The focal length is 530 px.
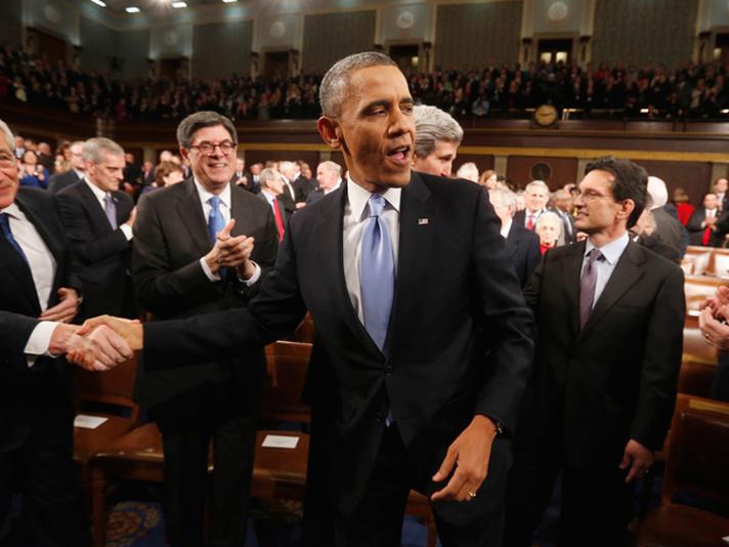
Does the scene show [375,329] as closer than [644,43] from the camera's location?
Yes

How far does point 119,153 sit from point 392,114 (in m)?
2.93

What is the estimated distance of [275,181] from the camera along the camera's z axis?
20.0 ft

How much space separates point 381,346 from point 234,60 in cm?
2140

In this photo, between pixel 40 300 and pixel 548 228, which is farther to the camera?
pixel 548 228

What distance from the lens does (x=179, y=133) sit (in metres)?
2.08

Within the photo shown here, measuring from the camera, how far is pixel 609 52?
16.6 meters

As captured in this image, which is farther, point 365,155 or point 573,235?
point 573,235

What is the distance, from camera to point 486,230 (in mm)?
1299

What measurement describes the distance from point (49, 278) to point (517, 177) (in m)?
12.5

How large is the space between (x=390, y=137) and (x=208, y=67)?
72.0 feet

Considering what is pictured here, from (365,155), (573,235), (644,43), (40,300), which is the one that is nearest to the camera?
(365,155)

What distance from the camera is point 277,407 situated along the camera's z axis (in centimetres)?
276

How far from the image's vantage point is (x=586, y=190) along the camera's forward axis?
214 cm

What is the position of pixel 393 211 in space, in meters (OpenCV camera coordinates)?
(0.07, -0.16, 1.35)

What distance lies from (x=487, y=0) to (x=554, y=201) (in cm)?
1321

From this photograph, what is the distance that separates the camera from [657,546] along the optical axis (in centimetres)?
184

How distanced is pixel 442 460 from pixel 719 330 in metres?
1.07

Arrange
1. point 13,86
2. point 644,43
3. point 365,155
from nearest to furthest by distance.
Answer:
1. point 365,155
2. point 13,86
3. point 644,43

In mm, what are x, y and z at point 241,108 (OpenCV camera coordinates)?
(-3671, -4911, 15616)

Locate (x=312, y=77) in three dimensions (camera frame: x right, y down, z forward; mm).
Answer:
(-1692, -6387, 17197)

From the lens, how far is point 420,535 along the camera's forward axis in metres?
2.59

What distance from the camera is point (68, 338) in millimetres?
1486
